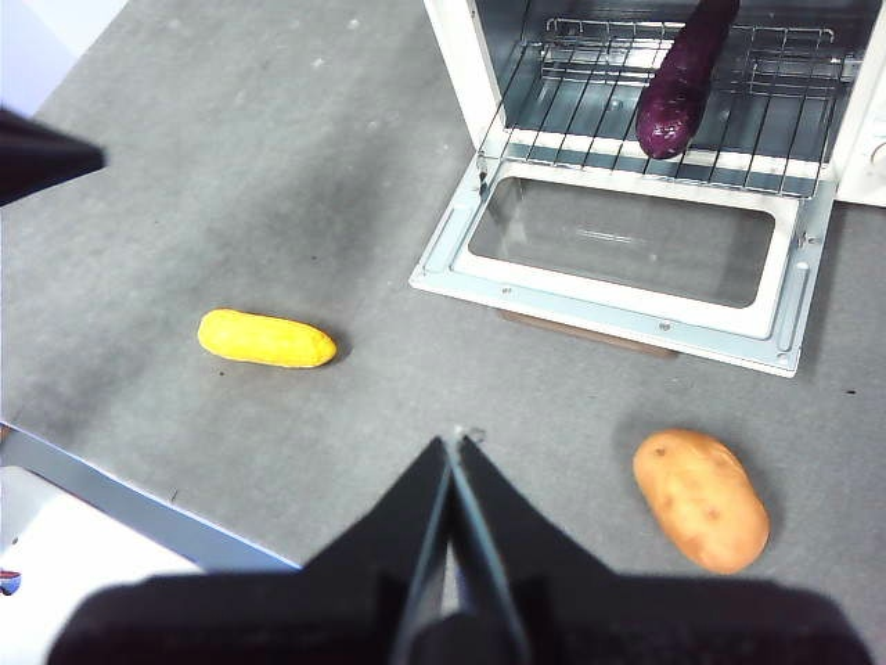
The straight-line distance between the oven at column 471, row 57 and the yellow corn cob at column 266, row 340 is 28.1 cm.
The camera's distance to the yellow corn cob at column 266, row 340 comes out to 52.7 cm.
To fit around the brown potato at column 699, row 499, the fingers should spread 6.1 cm.
